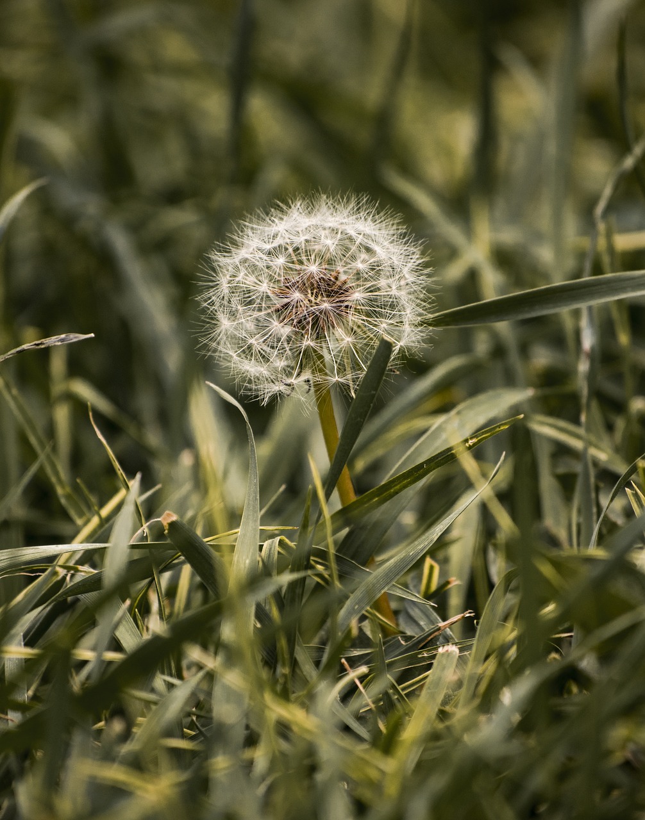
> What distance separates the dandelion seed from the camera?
0.176 metres
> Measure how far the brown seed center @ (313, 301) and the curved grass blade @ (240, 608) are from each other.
0.058 metres
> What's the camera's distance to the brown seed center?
0.175 metres
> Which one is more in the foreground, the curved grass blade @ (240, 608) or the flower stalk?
the curved grass blade
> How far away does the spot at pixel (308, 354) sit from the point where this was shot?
0.179 metres
